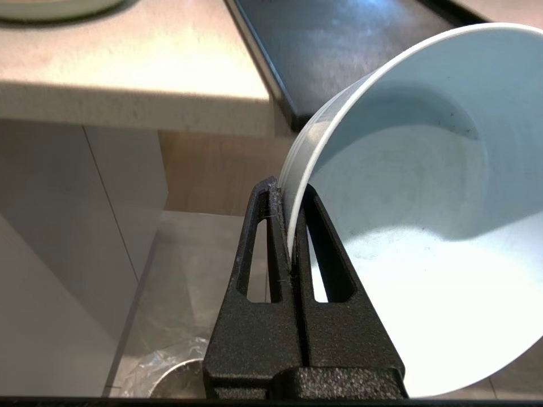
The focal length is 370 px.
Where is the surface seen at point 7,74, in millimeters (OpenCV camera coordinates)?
(-219, -107, 293)

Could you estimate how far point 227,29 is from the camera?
38.4 cm

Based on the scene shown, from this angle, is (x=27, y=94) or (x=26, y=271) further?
(x=26, y=271)

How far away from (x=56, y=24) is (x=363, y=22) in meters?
0.315

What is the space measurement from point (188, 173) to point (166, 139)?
0.241 m

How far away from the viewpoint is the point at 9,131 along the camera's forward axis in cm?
43.2

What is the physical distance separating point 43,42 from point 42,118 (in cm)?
8.5

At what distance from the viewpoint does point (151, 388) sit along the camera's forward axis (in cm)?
62.3

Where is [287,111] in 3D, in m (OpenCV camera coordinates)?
(0.011, -0.066, 0.267)

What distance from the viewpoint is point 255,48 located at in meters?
0.324

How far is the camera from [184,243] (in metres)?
1.192

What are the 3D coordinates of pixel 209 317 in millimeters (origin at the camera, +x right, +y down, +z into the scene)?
(-176, 323, 1025)

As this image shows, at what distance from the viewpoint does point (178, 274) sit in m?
1.109

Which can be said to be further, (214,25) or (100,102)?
(214,25)

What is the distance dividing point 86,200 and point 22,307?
0.215 meters

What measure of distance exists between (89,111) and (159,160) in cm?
79.8

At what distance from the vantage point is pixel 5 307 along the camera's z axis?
44.3cm

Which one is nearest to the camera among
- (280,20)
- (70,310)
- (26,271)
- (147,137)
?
(280,20)

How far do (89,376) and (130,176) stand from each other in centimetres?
43.7

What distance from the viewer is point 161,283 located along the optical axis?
1.081 metres

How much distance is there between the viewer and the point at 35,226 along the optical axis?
49.6 cm

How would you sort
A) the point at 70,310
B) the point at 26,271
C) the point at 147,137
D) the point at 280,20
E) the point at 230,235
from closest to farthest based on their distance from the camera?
the point at 280,20 → the point at 26,271 → the point at 70,310 → the point at 147,137 → the point at 230,235

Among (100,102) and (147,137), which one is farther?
(147,137)
